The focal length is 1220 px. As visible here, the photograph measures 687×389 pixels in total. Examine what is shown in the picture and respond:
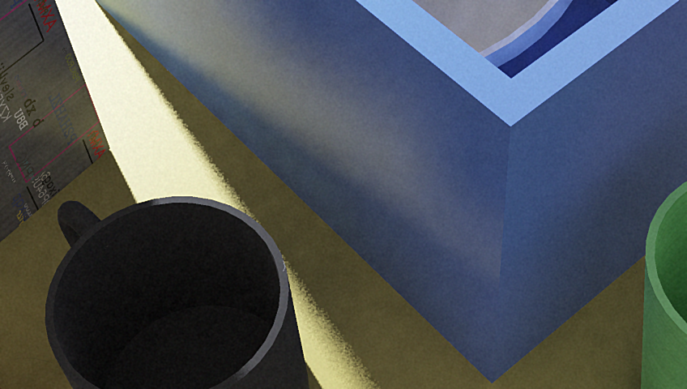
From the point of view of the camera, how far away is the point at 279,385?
446mm

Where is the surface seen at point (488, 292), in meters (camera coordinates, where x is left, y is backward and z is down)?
(-0.053, -0.445, 0.036)

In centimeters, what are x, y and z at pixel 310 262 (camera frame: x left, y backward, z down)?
(1.4, -53.7, 3.0)

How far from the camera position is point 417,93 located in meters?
0.40

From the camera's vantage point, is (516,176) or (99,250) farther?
(99,250)

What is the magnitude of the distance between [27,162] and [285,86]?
5.11 inches

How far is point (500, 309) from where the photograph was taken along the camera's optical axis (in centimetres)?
45.0

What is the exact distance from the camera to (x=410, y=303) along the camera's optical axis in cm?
52.1

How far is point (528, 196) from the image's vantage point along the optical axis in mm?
401

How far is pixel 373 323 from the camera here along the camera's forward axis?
517mm

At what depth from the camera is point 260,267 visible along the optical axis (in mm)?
475

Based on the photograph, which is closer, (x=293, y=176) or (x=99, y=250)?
(x=99, y=250)

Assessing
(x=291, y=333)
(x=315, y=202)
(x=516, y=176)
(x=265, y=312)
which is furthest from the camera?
(x=315, y=202)

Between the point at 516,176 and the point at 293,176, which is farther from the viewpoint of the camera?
the point at 293,176

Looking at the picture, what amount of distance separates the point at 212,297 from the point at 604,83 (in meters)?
0.21

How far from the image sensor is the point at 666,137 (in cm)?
45.3

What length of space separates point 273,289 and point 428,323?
7.6 centimetres

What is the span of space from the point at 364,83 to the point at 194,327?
0.493 feet

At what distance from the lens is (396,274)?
0.51 metres

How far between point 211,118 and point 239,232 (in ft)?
0.45

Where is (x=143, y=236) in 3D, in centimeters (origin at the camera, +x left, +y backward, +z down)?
(7.7, -47.3, 1.6)

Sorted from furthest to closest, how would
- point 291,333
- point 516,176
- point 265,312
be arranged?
point 265,312
point 291,333
point 516,176

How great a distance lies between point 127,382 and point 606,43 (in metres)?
0.25
